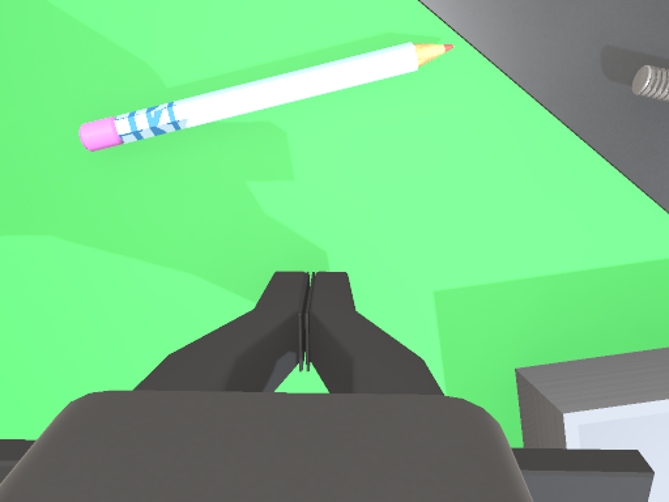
1. From where this photo was taken, how far away is the spot at [457, 211]? Report lengths in centimetres.
15.8 cm
2. Depth estimate for the pencil near [258, 94], please. Report lengths in centimetres.
14.8 cm
3. For this image, is the spot at [446, 241] less than 9 cm away from the camera? Yes or no?
no
4. So how far away from us is the spot at [420, 102] in this picture? Report lengths in centimetres.
15.5 cm
5. Now find how far the pencil near [258, 94] is from the spot at [446, 241]. Report lengths in centimetres.
6.7 cm
6. What's the distance from my viewpoint to the spot at [610, 303]? Report lengths in centimetres.
16.1 cm
7. i need the depth for the spot at [656, 52]
Report lengths in centimetres.
15.3 cm
8. depth from camera for the spot at [646, 137]
Report lengths in centimetres.
15.5 cm
